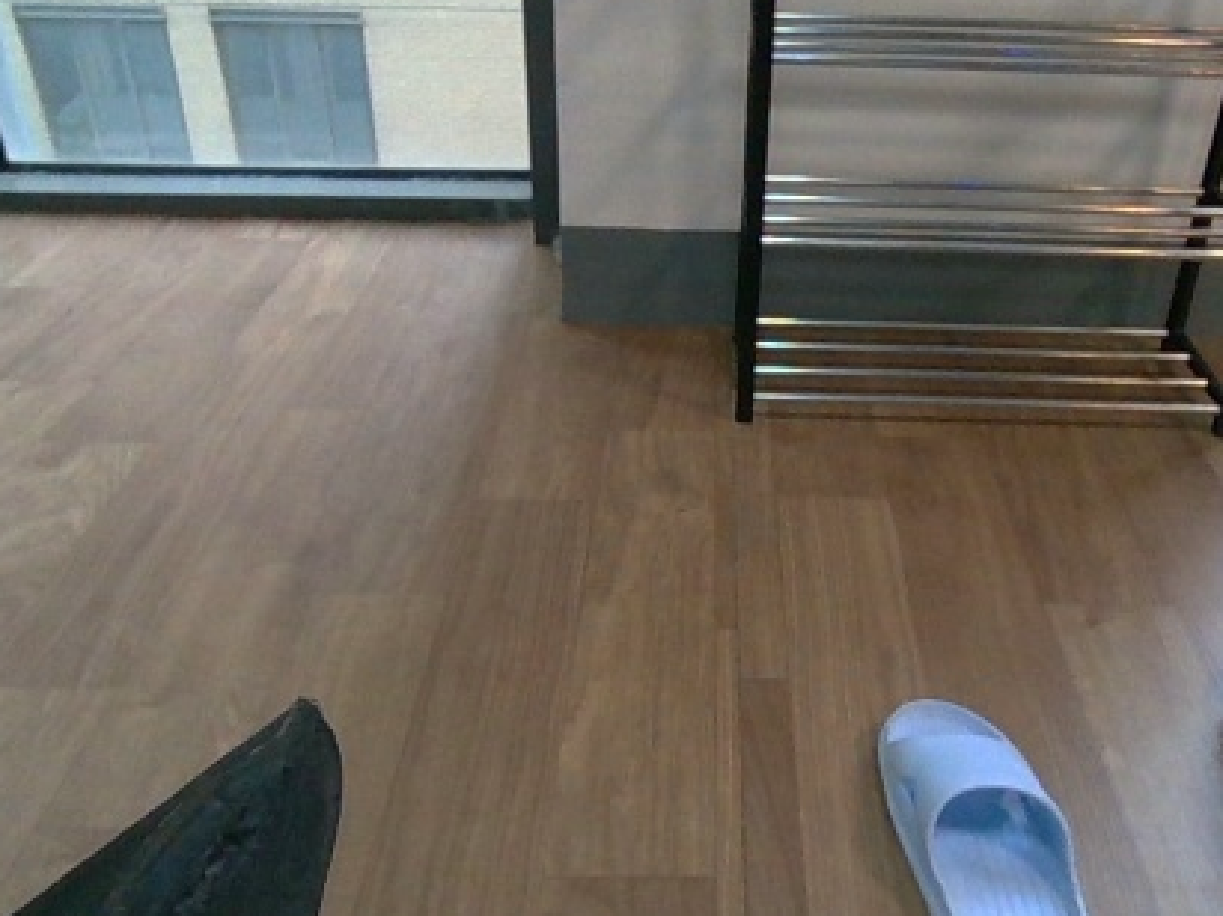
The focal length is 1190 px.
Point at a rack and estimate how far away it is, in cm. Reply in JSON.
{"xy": [801, 367], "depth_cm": 125.8}
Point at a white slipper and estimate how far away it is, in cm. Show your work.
Position in the image: (980, 828)
Edges: (927, 902), (1071, 846)
Span in pixels = √((1071 − 927)² + (902 − 846)²) = 155 px
Real span ≈ 9.6 cm
Depth = focal length × real span / span in pixels = 1190 × 9.6 / 155 = 73.7 cm
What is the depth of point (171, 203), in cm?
169.1
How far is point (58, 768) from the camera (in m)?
0.79
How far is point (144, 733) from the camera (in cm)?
81.9
